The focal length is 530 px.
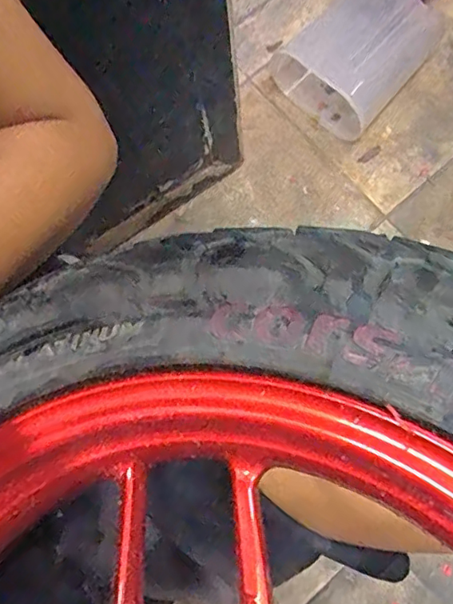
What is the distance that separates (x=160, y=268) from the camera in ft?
0.727

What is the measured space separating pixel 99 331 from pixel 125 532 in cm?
9.0

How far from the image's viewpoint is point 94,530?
0.374m

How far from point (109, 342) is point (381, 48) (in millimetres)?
680

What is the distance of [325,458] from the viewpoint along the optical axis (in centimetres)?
20.2

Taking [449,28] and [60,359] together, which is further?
[449,28]

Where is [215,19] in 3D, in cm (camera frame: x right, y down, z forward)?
(-1.0, -25.1, 47.5)

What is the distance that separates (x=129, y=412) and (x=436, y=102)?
0.755 m

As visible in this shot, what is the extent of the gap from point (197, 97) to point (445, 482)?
50.0 cm

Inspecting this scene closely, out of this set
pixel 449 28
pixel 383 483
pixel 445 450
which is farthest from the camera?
pixel 449 28

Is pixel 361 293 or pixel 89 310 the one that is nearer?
pixel 361 293

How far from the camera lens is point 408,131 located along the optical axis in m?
0.761

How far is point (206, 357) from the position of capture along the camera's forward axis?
21.0 cm

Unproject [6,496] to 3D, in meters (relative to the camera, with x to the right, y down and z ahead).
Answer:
(-0.100, 0.088, 0.248)

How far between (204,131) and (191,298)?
47.4 cm

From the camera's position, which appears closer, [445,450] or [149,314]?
[445,450]

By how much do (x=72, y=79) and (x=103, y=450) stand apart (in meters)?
0.199

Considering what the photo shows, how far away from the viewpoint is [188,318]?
212 millimetres

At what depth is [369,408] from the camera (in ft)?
0.605

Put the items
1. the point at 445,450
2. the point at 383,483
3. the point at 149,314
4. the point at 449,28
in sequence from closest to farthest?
the point at 445,450, the point at 383,483, the point at 149,314, the point at 449,28

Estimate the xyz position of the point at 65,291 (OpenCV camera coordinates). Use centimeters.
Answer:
(-6.9, -0.4, 23.4)

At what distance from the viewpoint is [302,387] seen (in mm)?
195

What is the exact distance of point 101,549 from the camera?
37.0 centimetres
